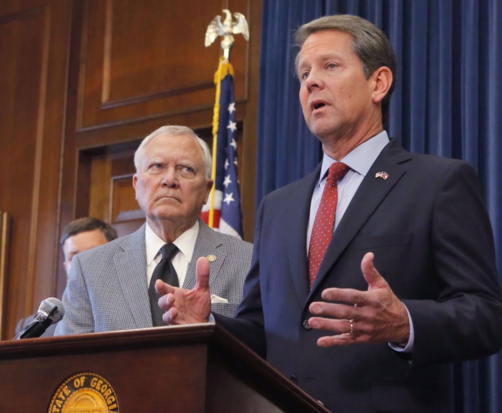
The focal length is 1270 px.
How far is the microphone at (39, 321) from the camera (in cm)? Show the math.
Opposite edges: (54, 297), (22, 339)
Physical span parallel to the image plane ≈ 8.7 cm
Span in the image = sqrt((54 - 22)^2 + (339 - 297)^2) = 53 px
Depth = focal length * physical span / span in the image = 1270 * 8.7 / 53 = 208.5 cm
